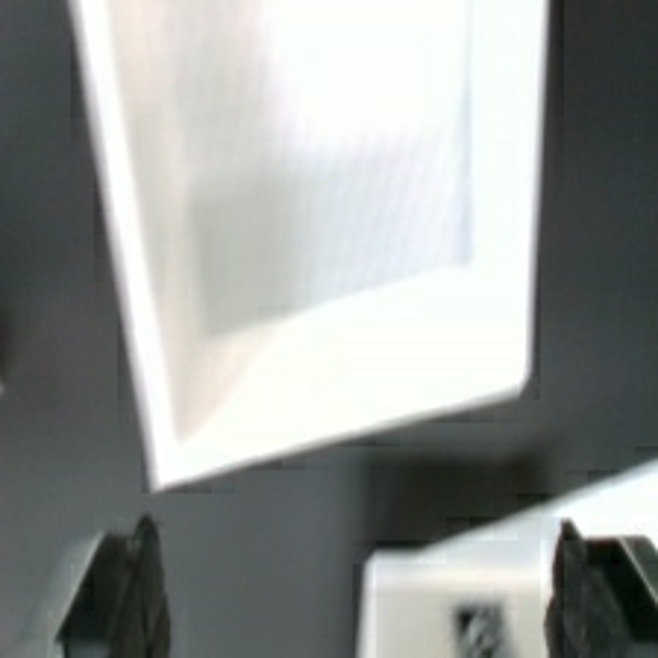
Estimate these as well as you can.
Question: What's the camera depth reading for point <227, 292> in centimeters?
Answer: 16.6

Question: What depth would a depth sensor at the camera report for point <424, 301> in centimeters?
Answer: 16.9

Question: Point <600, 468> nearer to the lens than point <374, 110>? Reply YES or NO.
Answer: NO

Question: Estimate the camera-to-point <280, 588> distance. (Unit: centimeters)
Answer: 19.8

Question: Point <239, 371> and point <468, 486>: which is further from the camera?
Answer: point <468, 486>

